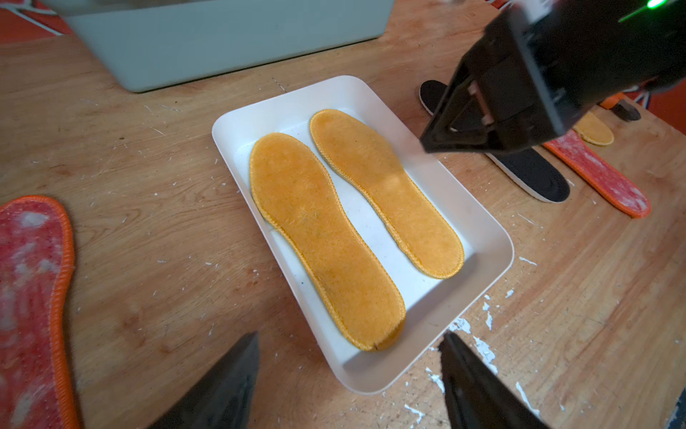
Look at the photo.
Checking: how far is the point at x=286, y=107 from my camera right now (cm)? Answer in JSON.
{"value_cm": 28.0}
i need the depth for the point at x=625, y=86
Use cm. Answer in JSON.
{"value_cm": 11.7}
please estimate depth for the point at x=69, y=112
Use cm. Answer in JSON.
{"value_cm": 27.2}
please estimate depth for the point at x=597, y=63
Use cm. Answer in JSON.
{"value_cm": 11.7}
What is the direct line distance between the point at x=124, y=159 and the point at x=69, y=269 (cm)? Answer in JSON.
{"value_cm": 11.1}
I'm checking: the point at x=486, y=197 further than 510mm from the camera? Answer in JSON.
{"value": false}
